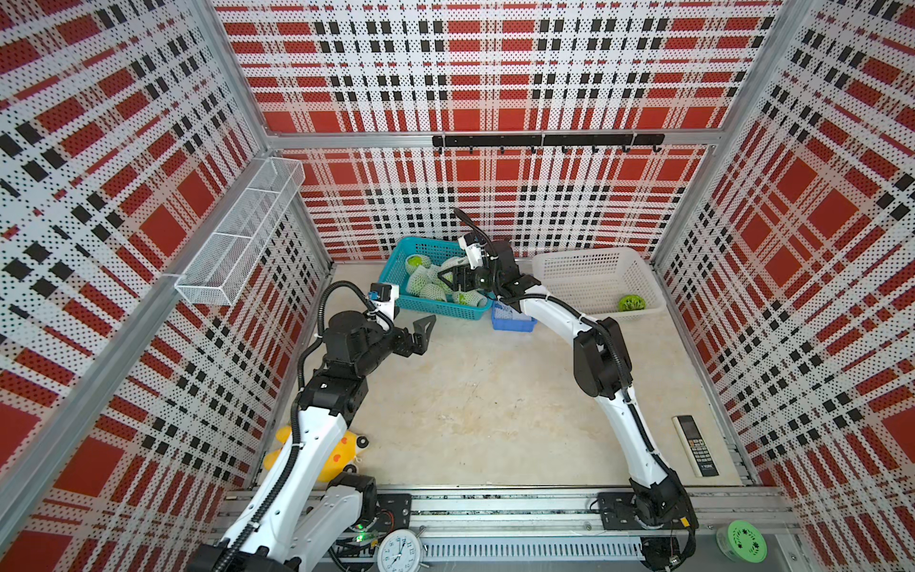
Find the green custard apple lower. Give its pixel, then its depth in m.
(627, 302), 1.031 m
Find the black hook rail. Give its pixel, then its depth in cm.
(444, 140), 89.6 cm
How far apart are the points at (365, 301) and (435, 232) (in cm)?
62.6
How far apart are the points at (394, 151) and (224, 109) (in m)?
0.38
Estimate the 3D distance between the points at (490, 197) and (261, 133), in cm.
62.8
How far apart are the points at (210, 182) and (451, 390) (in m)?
0.73
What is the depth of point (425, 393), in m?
0.93
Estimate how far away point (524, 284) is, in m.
0.78
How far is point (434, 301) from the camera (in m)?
1.02
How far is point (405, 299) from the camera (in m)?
1.04
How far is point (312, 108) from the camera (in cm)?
86.8
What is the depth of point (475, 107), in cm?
86.6
